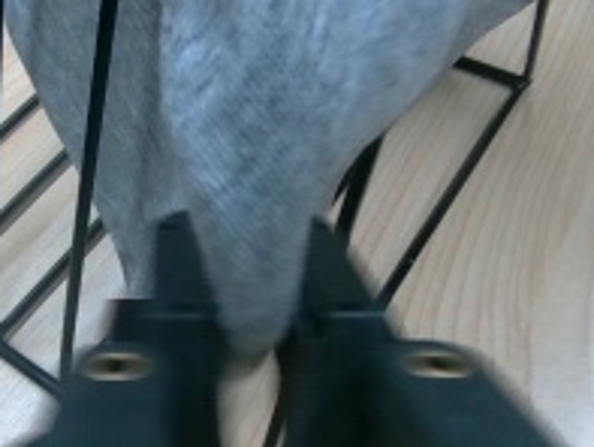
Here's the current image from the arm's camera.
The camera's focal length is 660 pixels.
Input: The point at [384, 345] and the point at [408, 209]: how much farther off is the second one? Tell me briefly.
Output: The point at [408, 209] is farther by 15.1cm.
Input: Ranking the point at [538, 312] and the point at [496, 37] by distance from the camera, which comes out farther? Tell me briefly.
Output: The point at [496, 37] sits farther back.
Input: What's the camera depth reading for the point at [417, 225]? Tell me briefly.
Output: The point at [417, 225] sits about 22.8cm away.
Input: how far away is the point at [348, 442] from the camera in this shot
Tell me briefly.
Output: Around 8.2cm.
